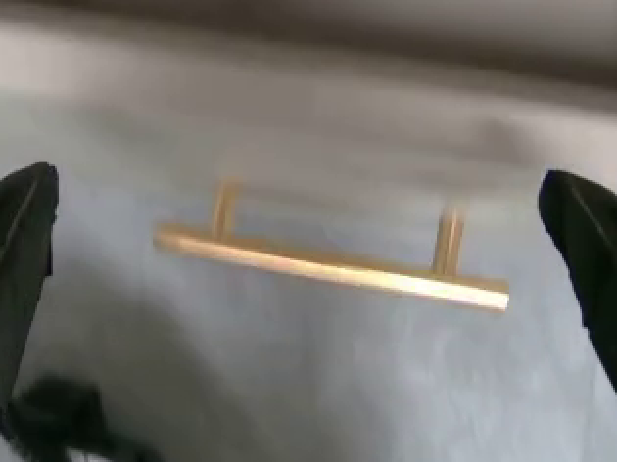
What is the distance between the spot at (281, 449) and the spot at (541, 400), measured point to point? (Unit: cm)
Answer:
Roughly 27.4 centimetres.
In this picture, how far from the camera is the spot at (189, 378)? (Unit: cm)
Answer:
It's roughly 69.7 centimetres from the lens.
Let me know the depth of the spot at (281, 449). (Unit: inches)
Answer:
The depth is 27.2 inches.
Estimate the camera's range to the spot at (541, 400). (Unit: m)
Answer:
0.690 metres from the camera.
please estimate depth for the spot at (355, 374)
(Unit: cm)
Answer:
It's about 69.2 centimetres away.
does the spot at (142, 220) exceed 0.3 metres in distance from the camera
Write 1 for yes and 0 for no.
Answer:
1
